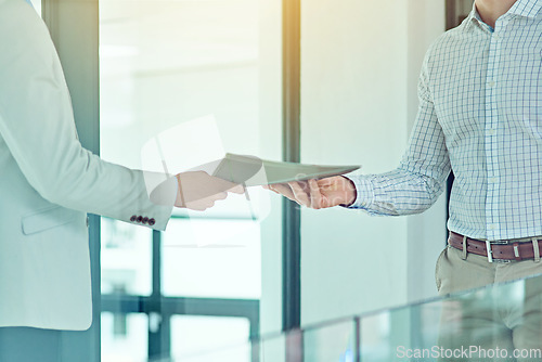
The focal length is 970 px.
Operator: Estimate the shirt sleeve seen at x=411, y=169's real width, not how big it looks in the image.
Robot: 18 cm.
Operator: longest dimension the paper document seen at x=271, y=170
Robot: 30 cm.
